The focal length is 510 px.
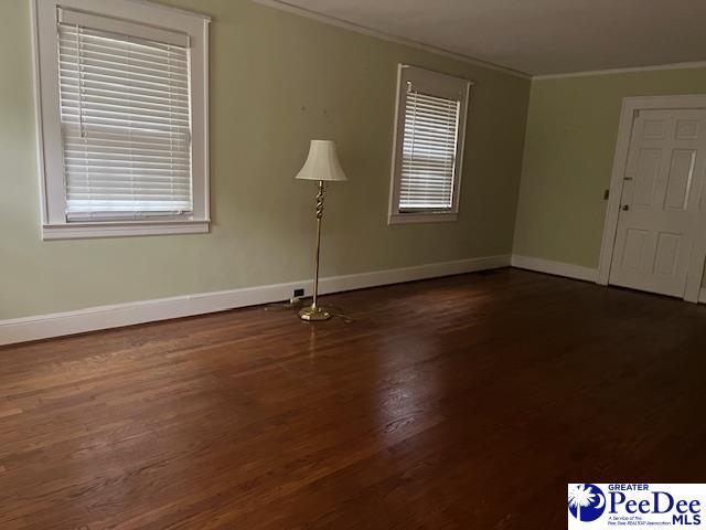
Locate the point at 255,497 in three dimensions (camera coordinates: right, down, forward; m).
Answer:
(-0.37, 0.89, 1.97)

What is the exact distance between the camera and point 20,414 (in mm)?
2498

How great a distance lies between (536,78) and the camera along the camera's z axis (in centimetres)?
662

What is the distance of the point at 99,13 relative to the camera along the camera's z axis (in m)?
3.33

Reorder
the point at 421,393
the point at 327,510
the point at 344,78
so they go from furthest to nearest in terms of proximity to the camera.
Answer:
the point at 344,78 > the point at 421,393 > the point at 327,510

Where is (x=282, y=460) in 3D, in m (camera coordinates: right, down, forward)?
(-0.30, 0.85, 2.22)

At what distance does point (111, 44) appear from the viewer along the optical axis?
3.41 meters

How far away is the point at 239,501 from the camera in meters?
1.94

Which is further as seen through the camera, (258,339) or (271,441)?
(258,339)

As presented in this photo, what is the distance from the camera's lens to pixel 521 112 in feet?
21.7

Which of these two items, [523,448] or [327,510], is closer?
[327,510]

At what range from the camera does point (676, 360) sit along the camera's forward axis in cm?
368

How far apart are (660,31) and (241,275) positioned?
4118mm

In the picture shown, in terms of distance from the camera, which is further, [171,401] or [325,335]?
[325,335]

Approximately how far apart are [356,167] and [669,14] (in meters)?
2.77

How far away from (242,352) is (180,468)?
52.6 inches

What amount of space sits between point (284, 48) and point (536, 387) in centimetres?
325

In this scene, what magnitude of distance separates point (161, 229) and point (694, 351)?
13.6ft

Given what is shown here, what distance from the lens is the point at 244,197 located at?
14.0 feet

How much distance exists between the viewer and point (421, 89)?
211 inches

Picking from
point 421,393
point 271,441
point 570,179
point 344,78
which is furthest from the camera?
point 570,179

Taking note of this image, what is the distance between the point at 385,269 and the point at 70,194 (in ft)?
10.2

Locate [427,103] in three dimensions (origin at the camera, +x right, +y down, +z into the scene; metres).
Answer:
(0.80, -1.73, 5.49)
